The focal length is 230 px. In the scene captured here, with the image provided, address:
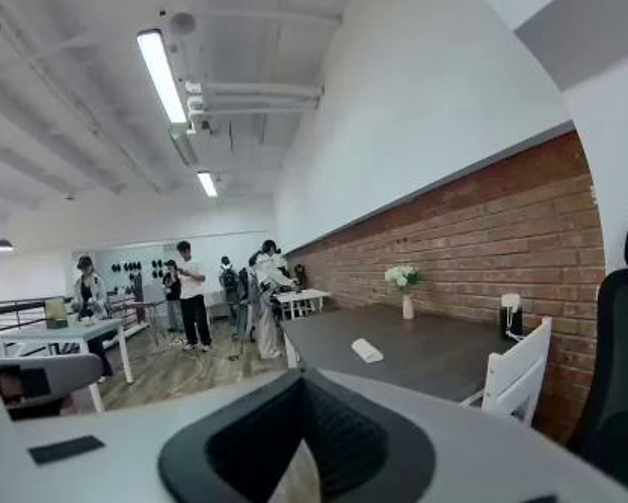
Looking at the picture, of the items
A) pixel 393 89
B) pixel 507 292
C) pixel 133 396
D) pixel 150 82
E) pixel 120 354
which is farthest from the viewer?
pixel 120 354

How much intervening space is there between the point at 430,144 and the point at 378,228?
830 millimetres

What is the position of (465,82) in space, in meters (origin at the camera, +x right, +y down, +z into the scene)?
(0.599, -0.663, 0.693)

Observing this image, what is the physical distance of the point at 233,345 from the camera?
130.83 inches

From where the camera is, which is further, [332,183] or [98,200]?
[98,200]

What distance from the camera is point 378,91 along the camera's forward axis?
4.020ft

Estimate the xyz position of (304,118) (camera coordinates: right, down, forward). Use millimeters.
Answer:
(-111, -1672, 2659)

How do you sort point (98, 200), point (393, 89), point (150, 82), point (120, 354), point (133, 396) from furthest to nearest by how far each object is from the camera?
point (98, 200), point (120, 354), point (150, 82), point (133, 396), point (393, 89)

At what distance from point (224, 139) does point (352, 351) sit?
2860mm

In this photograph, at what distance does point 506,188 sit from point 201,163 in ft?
11.90

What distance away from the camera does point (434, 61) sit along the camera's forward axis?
798 mm

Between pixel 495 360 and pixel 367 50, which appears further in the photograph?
pixel 367 50

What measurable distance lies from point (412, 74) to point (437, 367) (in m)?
1.28

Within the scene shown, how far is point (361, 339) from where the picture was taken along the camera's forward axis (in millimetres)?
899

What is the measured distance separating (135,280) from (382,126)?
6.15 meters

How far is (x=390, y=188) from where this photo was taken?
4.247 ft

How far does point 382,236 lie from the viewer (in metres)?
1.67

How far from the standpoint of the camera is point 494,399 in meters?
0.40

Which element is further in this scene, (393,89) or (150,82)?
(150,82)

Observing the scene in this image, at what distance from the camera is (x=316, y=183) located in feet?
8.23

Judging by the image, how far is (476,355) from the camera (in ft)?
2.06

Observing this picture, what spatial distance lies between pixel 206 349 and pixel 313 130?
3395 mm

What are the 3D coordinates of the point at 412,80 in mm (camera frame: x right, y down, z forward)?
(499, -850, 952)
